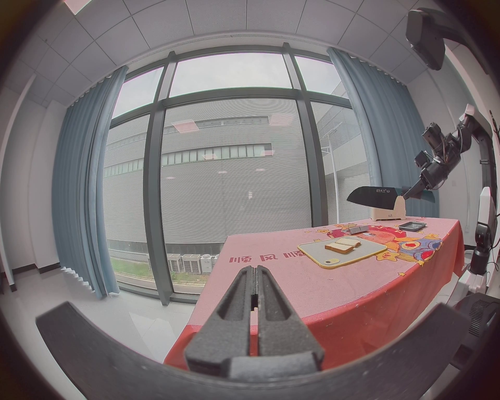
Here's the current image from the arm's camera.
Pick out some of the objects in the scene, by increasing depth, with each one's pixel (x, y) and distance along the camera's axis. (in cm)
1. yellow-edged cutting board: [326, 258], 32.6 cm
2. bread slice: [342, 249], 34.5 cm
3. bread slice: [350, 241], 39.3 cm
4. white air conditioner unit: [175, 262], 115.0 cm
5. white air conditioner unit: [191, 263], 115.6 cm
6. white air conditioner unit: [206, 260], 116.2 cm

